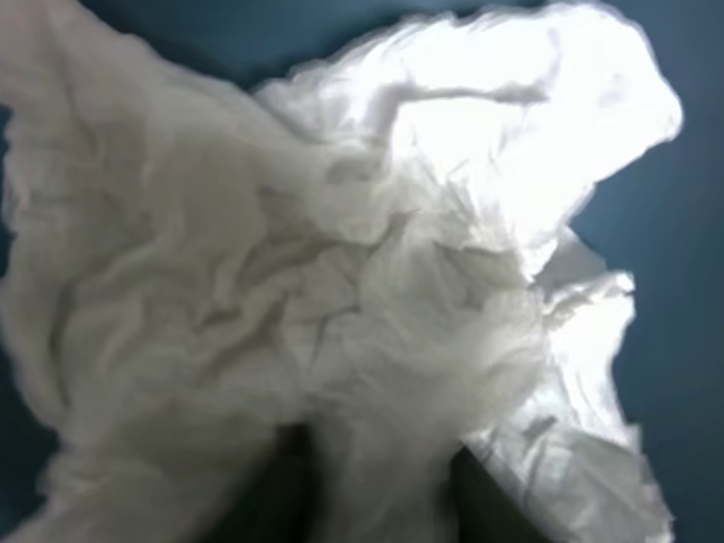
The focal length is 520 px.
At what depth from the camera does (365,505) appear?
84 mm

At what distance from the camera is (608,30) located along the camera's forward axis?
0.309 feet

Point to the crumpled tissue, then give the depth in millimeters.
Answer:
(332, 283), 92 millimeters

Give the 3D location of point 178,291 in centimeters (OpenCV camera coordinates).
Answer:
(-3.3, 0.4, 9.2)

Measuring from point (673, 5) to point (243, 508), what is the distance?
0.343 ft

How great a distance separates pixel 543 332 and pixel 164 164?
0.075 metres

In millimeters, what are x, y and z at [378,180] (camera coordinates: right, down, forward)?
(3, -17, 96)

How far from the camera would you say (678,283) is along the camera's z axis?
93 millimetres

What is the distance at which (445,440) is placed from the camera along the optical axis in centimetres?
8.5

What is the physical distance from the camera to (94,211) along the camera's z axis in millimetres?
95

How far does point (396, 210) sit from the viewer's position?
9.5 centimetres

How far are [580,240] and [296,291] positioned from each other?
2.25 inches

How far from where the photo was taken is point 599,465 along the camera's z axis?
8.8 cm

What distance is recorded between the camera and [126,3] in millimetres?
103

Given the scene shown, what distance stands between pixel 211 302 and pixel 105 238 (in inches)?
0.92

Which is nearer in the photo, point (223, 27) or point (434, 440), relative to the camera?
point (434, 440)
